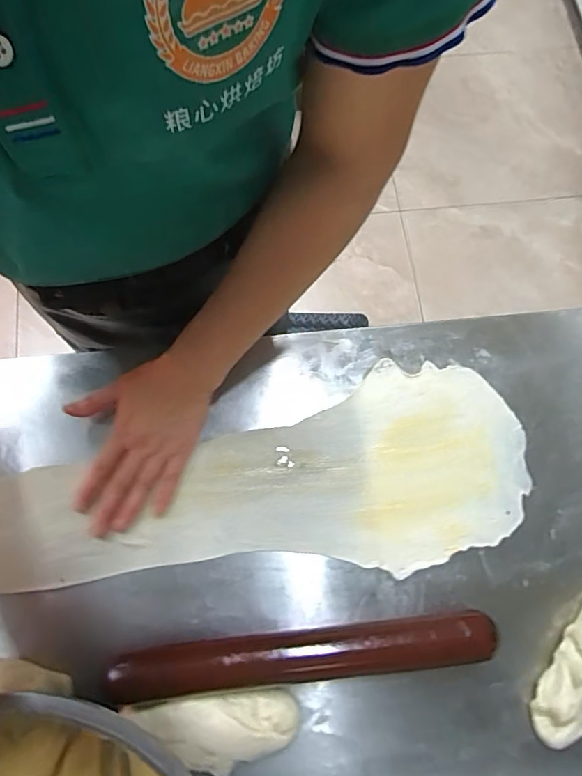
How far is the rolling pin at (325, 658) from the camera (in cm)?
38.9
